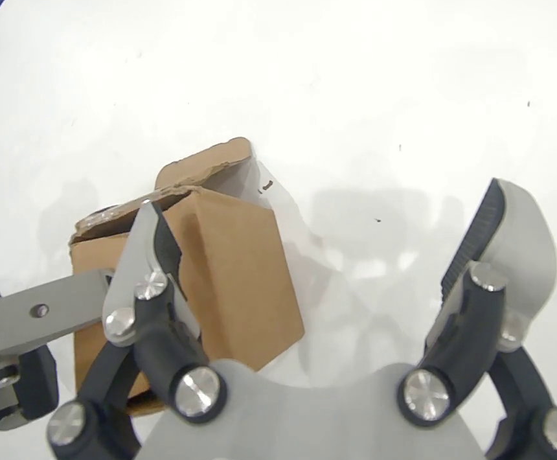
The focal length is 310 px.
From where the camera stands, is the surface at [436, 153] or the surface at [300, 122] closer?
the surface at [436, 153]
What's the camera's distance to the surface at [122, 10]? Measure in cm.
about 28.6 centimetres
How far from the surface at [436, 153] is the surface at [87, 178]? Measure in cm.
about 27.9 centimetres
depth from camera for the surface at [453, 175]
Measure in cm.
about 17.2 centimetres
